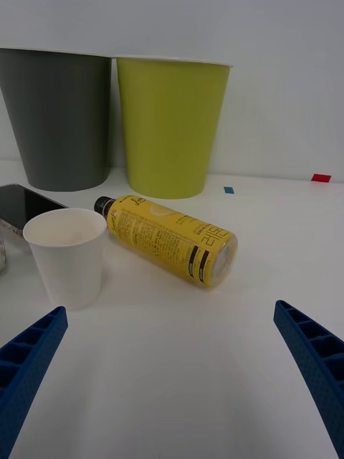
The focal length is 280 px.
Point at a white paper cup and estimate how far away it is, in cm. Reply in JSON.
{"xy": [68, 254], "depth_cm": 23.5}
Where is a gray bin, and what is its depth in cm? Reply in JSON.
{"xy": [60, 118], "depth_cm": 45.6}
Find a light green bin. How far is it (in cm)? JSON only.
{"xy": [171, 125], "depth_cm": 45.8}
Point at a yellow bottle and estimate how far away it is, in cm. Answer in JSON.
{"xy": [168, 238], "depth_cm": 31.2}
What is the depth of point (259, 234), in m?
0.441
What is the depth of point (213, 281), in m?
0.300
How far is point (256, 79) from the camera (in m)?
0.577
